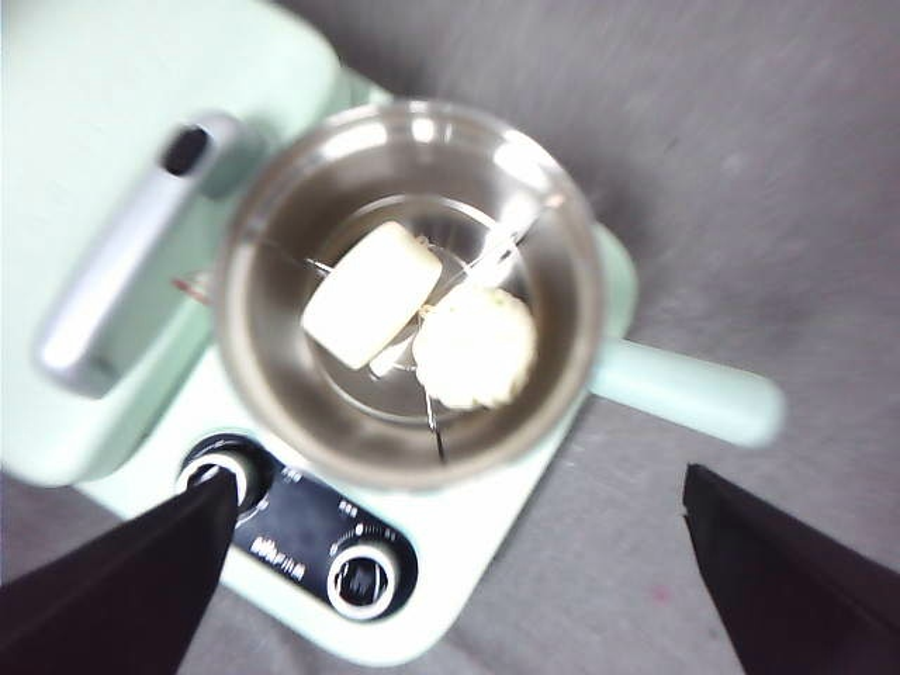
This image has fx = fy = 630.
How close are the fingertips to the small steamer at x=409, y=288, distance-wise?
5.8 inches.
